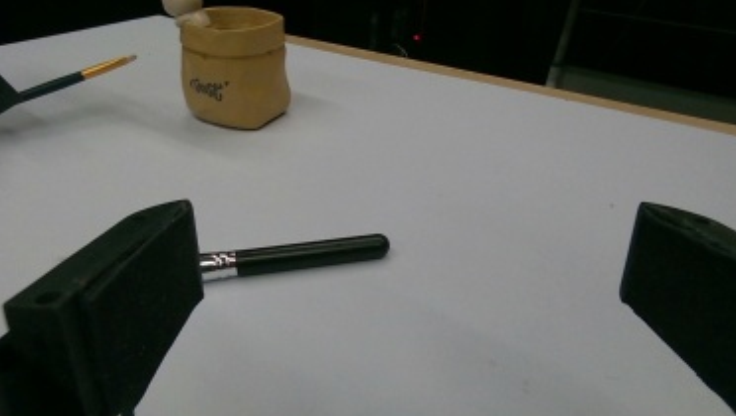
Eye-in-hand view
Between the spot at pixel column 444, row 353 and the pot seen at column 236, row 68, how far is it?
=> Roughly 242 millimeters in a straight line.
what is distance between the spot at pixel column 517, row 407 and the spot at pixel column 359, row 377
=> Somewhere around 59 millimeters.
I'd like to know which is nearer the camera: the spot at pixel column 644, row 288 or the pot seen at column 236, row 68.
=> Going with the spot at pixel column 644, row 288.
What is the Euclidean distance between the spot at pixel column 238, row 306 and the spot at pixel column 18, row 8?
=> 1170 millimeters
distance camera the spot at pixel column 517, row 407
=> Roughly 156 millimeters.
